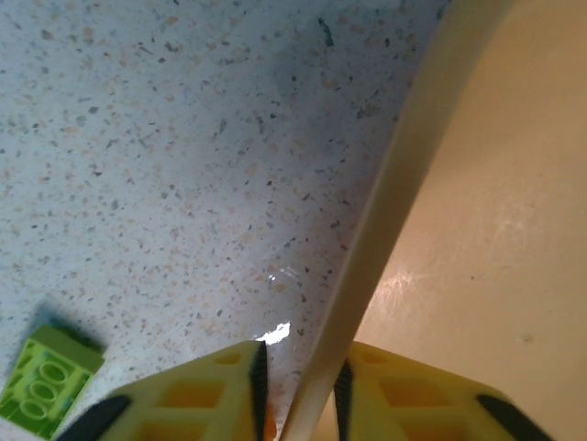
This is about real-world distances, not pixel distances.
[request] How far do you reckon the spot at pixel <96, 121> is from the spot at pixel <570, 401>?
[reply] 8.1 inches.
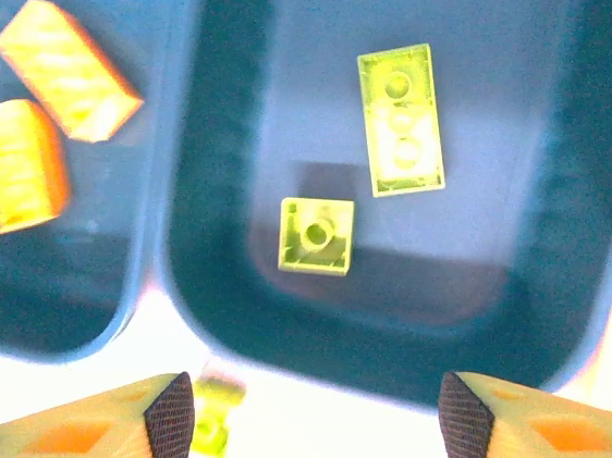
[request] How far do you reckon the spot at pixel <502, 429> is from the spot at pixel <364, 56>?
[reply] 6.7 inches.
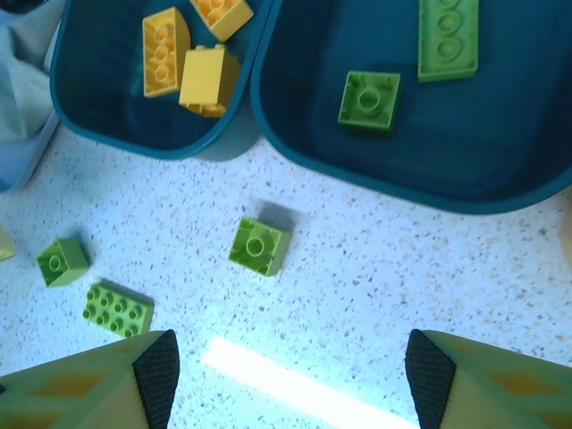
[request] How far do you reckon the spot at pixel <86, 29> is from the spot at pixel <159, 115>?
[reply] 3.1 inches.
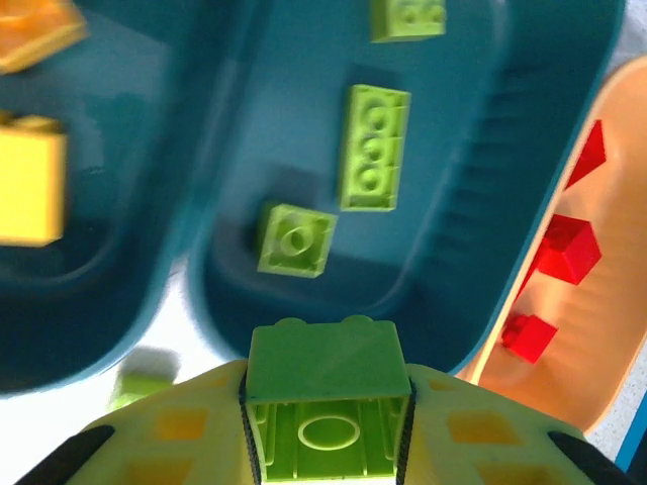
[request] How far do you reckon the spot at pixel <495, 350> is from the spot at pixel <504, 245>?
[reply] 5.6 inches.
